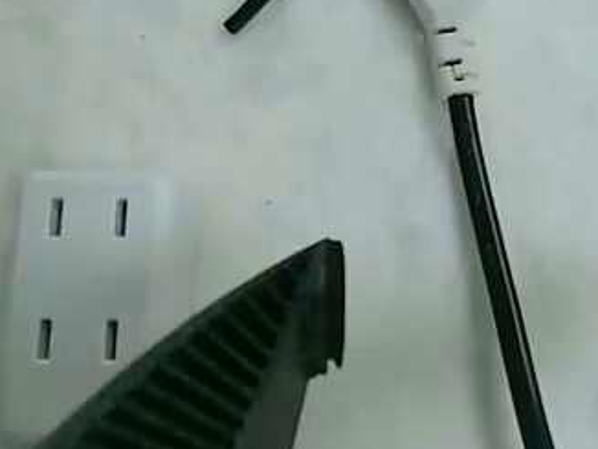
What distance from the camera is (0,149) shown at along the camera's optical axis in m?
0.185

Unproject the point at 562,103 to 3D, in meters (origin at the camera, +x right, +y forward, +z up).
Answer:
(0.056, 0.171, 0.026)

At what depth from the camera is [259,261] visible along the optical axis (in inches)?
6.81

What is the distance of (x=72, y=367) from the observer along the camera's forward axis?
0.153m

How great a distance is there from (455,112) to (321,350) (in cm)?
6.6

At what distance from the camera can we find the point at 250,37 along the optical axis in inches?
7.19

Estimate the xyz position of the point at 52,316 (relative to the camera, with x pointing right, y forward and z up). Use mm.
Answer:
(-43, 154, -16)

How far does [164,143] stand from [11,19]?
0.047 meters

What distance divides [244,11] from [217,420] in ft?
0.345

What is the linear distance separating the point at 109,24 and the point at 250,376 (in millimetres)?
109

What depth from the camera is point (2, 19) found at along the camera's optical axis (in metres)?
0.191

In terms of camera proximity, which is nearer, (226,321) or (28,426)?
(226,321)

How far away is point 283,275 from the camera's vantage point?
0.411ft

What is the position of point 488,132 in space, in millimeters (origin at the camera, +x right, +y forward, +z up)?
(40, 172, 19)

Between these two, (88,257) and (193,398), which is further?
(88,257)

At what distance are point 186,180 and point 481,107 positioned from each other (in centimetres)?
6.5

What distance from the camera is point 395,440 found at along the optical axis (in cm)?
16.4

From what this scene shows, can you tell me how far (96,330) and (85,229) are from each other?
0.018 meters

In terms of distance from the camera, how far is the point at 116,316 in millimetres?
152

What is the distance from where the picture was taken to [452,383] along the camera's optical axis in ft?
0.538

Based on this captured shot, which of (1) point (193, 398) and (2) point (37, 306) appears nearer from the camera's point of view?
(1) point (193, 398)
